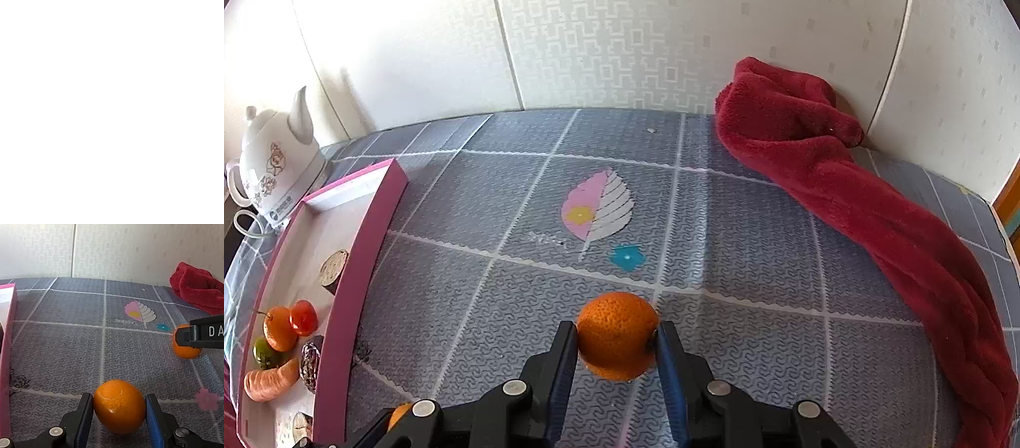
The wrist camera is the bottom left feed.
For this image, is the camera closer to the spot at (193, 309) or not, when compared with the pink tray at (5, 369)? Reply YES or NO. Answer: NO
Which is closest to the camera between the spot at (1, 322) and the spot at (2, 278)? Answer: the spot at (1, 322)
Calculate the distance from the spot at (106, 277) to the pink tray at (5, 369). Answer: 31.2cm
Say the depth of the spot at (206, 257). Answer: 35.9cm
How far do you reckon the spot at (206, 257) is from the spot at (193, 309)? Answer: 16.3cm
Where along the depth axis is the spot at (70, 227), counting from the camera? Answer: 31.3cm
